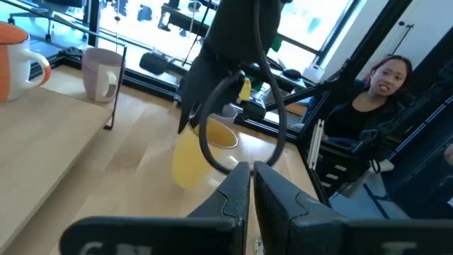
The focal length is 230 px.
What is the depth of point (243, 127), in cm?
70.4
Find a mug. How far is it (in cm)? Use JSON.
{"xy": [101, 60], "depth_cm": 50.3}
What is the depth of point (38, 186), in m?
0.28
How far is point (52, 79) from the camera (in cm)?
53.0
